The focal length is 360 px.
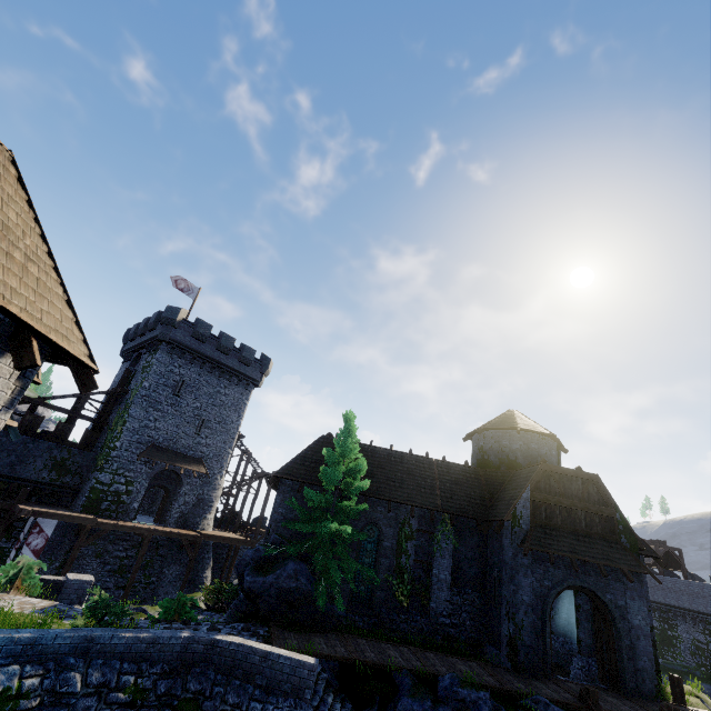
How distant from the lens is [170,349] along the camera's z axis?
102ft

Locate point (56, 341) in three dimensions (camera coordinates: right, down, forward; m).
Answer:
(-5.16, -0.24, 6.12)

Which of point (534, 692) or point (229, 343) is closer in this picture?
point (534, 692)

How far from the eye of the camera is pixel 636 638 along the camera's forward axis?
52.1 feet

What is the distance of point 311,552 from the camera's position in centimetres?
1697

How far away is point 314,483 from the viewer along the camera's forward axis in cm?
1973

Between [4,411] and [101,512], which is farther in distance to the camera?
[101,512]

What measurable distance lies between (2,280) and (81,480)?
93.4 ft

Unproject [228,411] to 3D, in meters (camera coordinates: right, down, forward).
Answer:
(-12.31, 5.43, 34.41)

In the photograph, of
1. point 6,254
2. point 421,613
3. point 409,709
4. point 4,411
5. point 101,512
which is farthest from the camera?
point 101,512

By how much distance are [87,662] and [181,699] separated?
253 cm

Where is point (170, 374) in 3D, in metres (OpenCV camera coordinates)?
(-16.06, 1.69, 30.88)

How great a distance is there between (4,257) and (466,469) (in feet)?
75.6

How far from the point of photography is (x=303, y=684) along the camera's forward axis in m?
9.51

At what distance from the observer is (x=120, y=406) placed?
98.8 ft

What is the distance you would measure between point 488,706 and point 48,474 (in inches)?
1172

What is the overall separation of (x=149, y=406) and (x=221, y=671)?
24.0m

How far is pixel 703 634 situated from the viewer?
1340 inches

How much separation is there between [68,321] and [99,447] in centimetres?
2773

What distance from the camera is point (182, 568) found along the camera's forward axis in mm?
28547

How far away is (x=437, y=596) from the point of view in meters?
18.3

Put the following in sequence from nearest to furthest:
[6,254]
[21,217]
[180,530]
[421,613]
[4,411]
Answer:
[6,254] → [4,411] → [21,217] → [421,613] → [180,530]

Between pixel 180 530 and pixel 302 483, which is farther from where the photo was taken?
pixel 180 530
